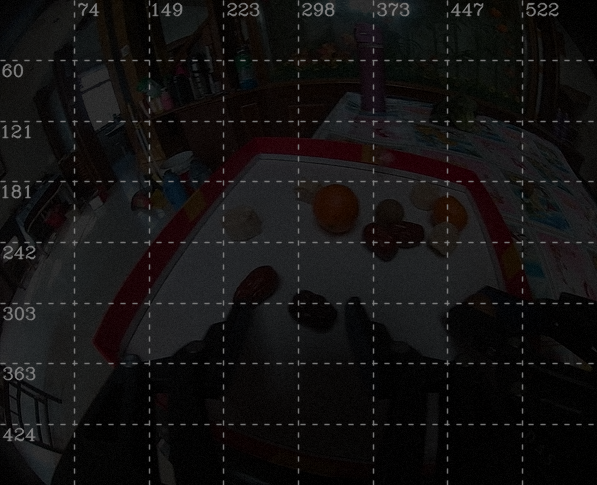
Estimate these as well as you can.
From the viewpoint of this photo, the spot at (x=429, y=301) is 126 millimeters away.
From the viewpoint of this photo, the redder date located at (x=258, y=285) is 128 millimeters away.
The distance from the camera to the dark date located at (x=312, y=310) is 115 millimeters.
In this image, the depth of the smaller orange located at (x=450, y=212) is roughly 147 millimeters.
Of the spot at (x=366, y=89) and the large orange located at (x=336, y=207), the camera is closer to the large orange located at (x=336, y=207).
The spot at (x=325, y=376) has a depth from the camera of 103 millimeters.
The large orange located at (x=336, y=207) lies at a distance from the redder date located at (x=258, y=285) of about 71 millimeters.
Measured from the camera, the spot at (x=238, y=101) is 1163 millimeters away.
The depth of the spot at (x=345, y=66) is 1005 millimeters.
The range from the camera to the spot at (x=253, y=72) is 1089 millimeters.
